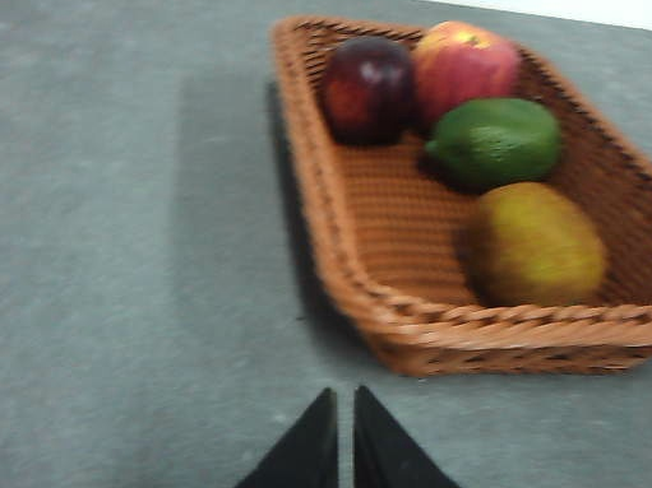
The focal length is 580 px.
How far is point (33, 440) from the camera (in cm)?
20.2
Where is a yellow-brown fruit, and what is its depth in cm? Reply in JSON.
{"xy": [539, 244], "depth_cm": 25.6}
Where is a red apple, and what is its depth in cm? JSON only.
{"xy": [465, 69], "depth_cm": 35.7}
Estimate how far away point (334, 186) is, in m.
0.246
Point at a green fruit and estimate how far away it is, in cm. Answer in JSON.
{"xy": [496, 140], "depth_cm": 33.0}
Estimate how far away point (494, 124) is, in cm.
33.2
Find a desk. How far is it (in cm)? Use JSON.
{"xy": [81, 278], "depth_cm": 26.3}
